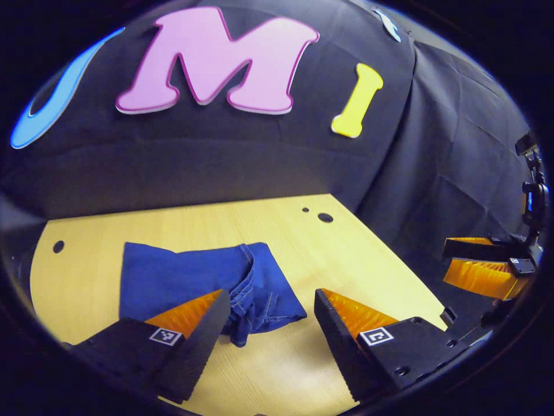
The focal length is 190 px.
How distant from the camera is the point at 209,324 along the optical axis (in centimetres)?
8.9

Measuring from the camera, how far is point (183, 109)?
0.256 meters

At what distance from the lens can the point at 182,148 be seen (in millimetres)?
317

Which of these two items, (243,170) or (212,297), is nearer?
(212,297)

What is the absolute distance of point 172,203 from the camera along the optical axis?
0.408 metres

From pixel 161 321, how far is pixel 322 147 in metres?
0.540

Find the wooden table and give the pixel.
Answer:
[366, 260]

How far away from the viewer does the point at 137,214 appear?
410 mm

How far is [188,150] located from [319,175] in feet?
1.337

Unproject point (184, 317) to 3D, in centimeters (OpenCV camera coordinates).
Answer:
(-5.6, 7.6, 8.4)

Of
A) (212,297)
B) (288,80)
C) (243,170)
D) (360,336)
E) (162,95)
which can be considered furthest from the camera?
(243,170)

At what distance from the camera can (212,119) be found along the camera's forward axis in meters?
0.301

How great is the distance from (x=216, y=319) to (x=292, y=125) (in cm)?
42.8

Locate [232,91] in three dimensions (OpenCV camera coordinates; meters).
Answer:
(-0.080, -0.242, 0.266)

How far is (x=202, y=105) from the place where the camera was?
0.267m

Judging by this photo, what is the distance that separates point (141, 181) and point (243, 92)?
0.972 feet

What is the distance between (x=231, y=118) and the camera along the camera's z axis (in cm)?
31.5

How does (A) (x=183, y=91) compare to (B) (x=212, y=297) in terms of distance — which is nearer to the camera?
(B) (x=212, y=297)
